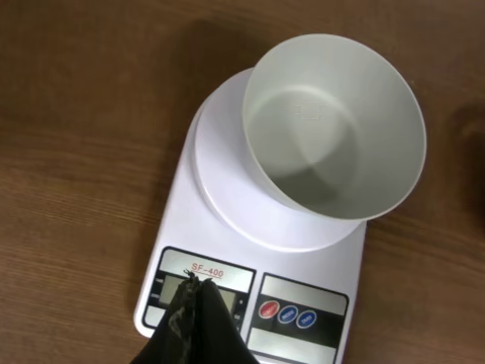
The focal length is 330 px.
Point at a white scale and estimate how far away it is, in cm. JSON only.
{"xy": [279, 257], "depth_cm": 23.7}
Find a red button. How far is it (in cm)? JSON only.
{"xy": [270, 307], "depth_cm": 23.3}
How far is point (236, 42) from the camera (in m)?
0.300
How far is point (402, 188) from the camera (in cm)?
19.8
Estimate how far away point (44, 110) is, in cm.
25.7
